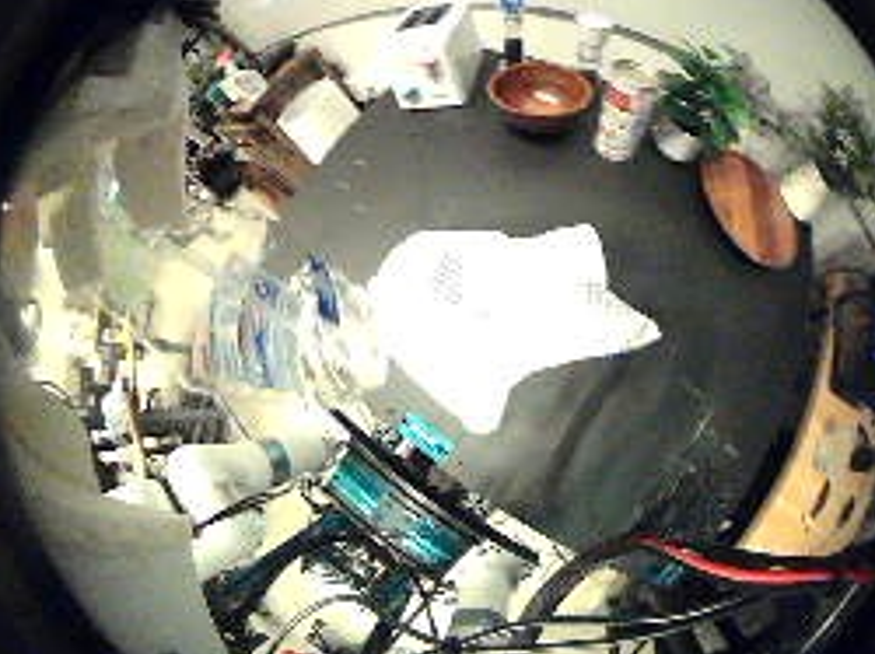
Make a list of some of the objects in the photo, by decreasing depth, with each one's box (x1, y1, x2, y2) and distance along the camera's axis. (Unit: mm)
1. brown wooden bowl: [486, 59, 595, 133]; 420 mm
2. white cloth: [368, 224, 662, 434]; 363 mm

